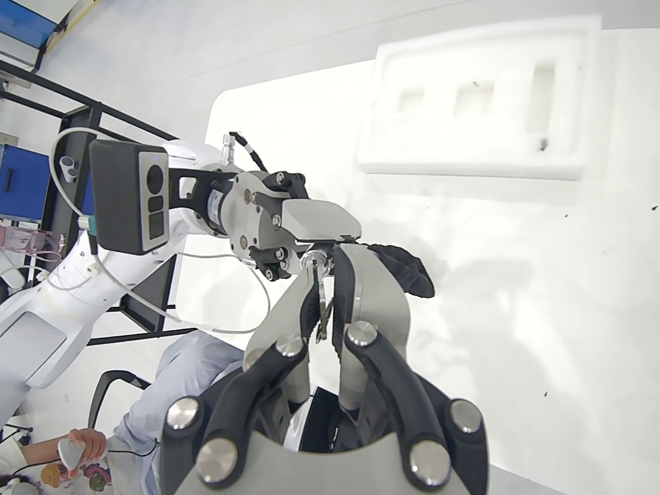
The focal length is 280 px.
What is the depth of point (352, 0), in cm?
126.6
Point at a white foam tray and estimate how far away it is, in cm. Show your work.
Position in the image: (500, 99)
Endpoints: (372, 90), (594, 98)
Apparent size = sqrt((594 - 372)^2 + (98 - 90)^2) = 222 px
True size: about 30.5 cm
Distance from the camera = focal length * true size / apparent size = 280 * 30.5 / 222 = 38.5 cm
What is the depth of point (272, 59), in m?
1.49
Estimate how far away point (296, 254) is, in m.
0.21
